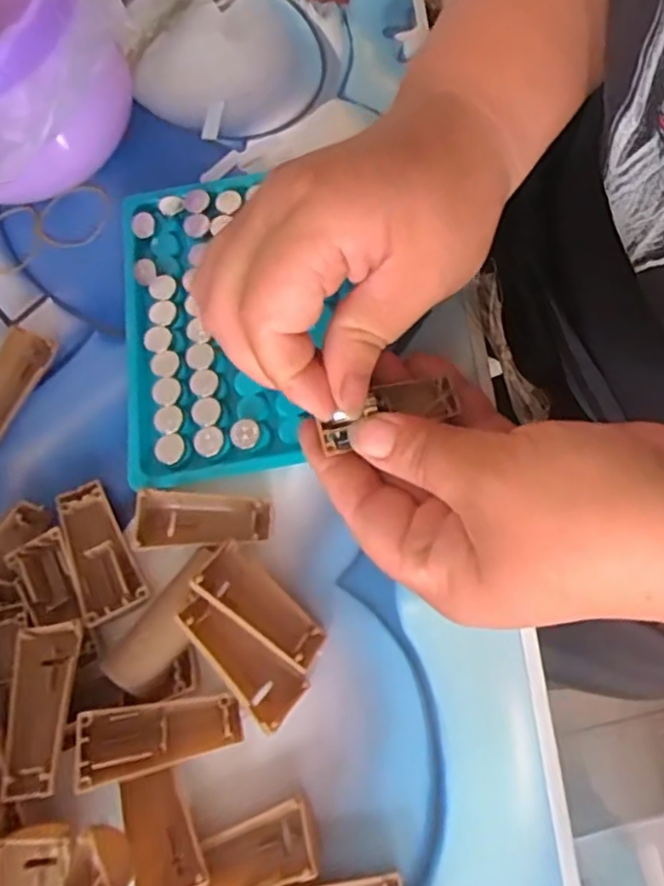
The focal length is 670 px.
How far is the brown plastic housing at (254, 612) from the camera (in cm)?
23.7
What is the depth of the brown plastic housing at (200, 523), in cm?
25.1
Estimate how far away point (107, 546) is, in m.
0.240
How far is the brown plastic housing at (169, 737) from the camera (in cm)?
21.7
